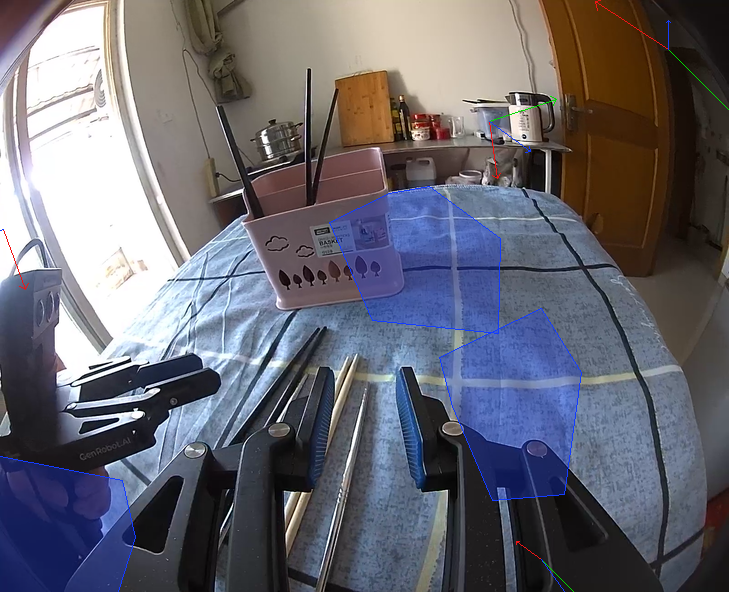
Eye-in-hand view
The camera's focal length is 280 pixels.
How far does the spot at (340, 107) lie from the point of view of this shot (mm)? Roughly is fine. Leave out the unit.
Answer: 1336
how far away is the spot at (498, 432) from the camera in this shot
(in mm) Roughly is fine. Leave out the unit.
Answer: 149
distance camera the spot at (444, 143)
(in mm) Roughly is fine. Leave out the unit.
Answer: 1097
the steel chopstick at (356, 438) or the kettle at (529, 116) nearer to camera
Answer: steel chopstick
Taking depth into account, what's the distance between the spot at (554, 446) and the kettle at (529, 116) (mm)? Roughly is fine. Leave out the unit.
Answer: 1207
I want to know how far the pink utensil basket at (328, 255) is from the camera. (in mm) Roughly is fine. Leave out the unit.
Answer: 271
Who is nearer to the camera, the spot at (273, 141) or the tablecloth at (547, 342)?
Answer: tablecloth at (547, 342)
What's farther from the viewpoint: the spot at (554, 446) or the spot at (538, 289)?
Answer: spot at (538, 289)
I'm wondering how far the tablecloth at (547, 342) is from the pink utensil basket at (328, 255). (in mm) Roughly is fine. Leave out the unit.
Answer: 214
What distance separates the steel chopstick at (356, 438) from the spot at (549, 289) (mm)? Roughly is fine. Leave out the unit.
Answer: 233
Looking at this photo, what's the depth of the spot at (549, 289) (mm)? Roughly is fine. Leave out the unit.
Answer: 244
